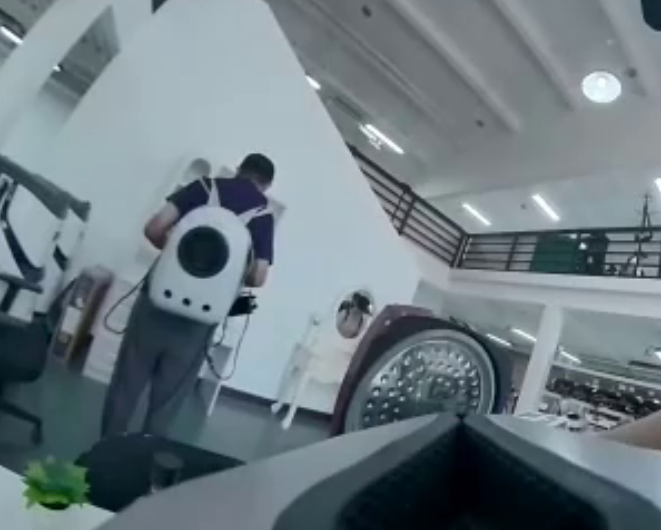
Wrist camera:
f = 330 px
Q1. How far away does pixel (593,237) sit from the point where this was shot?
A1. About 4.29 m from the camera.

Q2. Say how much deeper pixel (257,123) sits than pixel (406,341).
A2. by 2.90 m

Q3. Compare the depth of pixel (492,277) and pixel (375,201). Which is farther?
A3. It would be pixel (492,277).

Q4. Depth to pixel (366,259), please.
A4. 3.94 m from the camera.

